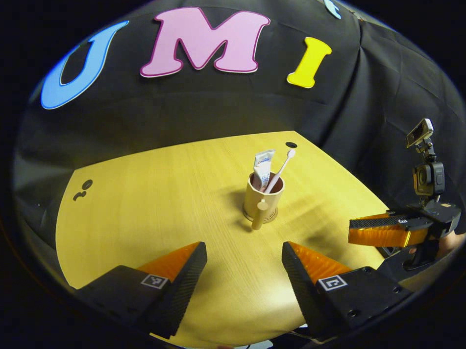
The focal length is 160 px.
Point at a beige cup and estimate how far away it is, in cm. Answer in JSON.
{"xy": [254, 195], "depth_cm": 31.2}
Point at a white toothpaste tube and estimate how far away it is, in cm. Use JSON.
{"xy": [265, 156], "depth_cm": 30.4}
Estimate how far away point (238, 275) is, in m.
0.252
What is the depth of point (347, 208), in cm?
42.0
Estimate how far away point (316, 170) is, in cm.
54.8
